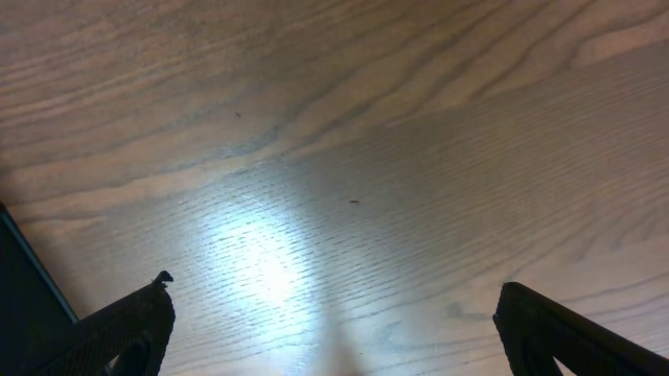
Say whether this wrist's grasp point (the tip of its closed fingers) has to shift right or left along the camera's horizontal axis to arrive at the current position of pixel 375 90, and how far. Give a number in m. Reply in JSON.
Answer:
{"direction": "right", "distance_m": 0.031}

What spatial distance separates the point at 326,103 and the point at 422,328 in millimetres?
229

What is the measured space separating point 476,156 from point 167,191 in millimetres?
236

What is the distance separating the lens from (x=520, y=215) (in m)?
0.289

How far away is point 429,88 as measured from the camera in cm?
24.2

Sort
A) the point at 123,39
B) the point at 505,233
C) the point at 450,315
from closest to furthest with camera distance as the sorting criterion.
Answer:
the point at 123,39 < the point at 505,233 < the point at 450,315

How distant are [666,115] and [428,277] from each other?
23.2 centimetres

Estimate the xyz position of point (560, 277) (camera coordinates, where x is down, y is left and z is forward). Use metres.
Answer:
(0.086, -0.218, 0.319)

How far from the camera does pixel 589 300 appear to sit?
33.4cm

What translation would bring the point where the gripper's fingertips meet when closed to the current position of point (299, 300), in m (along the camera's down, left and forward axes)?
(0.064, 0.028, 0.200)

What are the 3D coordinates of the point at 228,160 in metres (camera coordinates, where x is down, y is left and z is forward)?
(-0.019, 0.074, 0.245)

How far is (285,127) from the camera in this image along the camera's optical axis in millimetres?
241

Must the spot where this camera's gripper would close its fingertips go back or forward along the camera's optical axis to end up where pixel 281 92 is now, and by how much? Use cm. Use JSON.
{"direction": "forward", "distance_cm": 13.8}

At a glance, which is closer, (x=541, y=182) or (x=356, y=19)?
(x=356, y=19)

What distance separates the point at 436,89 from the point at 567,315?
0.648 ft

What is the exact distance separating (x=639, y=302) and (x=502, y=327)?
14.67 inches

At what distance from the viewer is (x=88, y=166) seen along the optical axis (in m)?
0.235

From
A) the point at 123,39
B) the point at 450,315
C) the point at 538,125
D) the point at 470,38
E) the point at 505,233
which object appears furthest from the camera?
the point at 450,315

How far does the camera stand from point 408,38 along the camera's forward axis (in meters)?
0.229

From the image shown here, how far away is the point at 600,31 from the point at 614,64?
0.028 metres

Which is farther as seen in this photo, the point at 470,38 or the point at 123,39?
the point at 470,38

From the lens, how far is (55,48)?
0.208 m

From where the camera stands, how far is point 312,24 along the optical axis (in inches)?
8.66

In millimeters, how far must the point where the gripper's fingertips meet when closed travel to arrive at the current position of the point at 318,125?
168

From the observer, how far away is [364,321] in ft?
1.020

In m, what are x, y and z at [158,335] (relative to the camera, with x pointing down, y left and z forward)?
(0.039, 0.045, 0.088)
